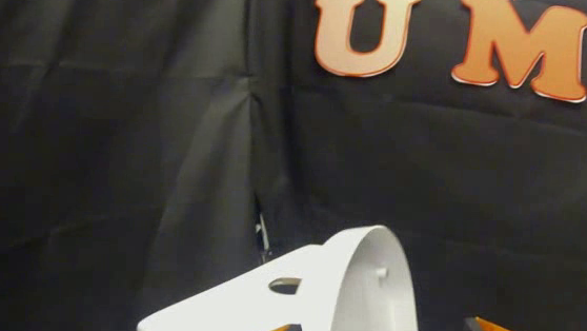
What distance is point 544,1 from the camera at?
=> 75.6 centimeters
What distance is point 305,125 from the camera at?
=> 116.8 centimeters
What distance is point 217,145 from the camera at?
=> 110.8 centimeters
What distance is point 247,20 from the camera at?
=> 121.2 centimeters
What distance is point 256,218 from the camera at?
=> 116.5 centimeters
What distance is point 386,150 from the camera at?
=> 101.8 centimeters
